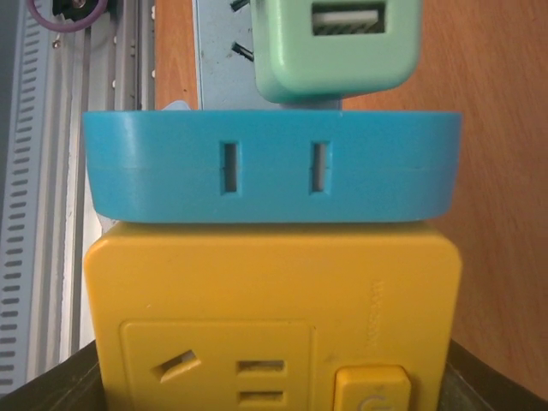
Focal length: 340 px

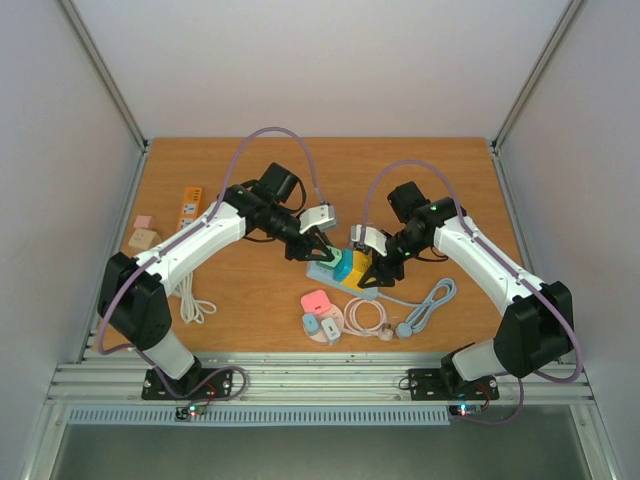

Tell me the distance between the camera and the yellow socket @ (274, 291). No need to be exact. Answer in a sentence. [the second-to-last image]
The yellow socket @ (274, 291) is at a depth of 5cm.
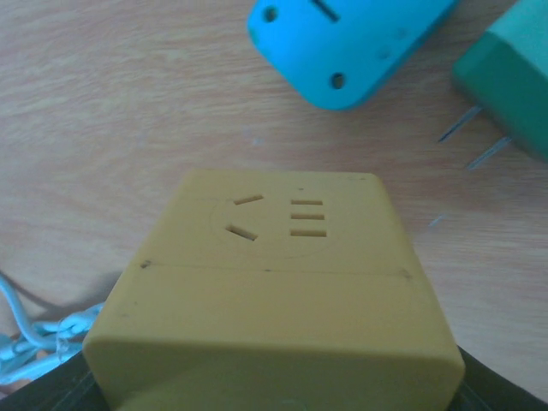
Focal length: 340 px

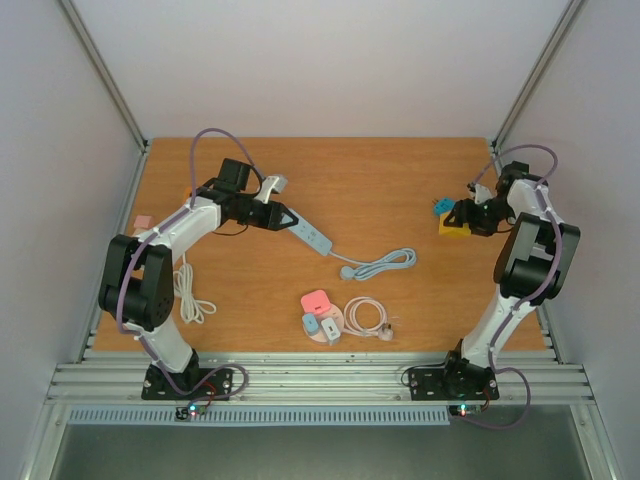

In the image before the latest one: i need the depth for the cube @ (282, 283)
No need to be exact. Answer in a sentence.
Relative to the camera, the cube @ (282, 283) sits at a depth of 6cm.
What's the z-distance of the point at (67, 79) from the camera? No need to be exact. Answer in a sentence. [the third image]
The point at (67, 79) appears at a camera distance of 20cm.
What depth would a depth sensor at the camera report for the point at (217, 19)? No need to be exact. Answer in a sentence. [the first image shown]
The camera's distance to the point at (217, 19) comes out to 10cm.
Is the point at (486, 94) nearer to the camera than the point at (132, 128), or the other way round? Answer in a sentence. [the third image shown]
When the point at (132, 128) and the point at (486, 94) are compared by distance to the camera, the closer is the point at (486, 94).
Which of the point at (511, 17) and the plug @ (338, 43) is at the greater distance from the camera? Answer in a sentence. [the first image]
Seen from the camera, of the point at (511, 17) and the plug @ (338, 43) the further one is the point at (511, 17).
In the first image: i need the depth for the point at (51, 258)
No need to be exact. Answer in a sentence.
The point at (51, 258) appears at a camera distance of 30cm.
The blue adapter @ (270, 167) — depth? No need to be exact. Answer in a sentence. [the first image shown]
The blue adapter @ (270, 167) sits 5cm from the camera.
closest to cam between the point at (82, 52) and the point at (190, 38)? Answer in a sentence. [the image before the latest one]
Between the point at (190, 38) and the point at (82, 52), the nearer to the camera turns out to be the point at (190, 38).
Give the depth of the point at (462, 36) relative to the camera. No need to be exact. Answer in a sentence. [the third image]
In camera coordinates, the point at (462, 36) has a depth of 11cm.
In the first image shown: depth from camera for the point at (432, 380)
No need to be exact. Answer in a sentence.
The depth of the point at (432, 380) is 6cm.
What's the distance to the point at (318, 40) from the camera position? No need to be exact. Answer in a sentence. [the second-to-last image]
Measured from the camera, the point at (318, 40) is 12cm away.
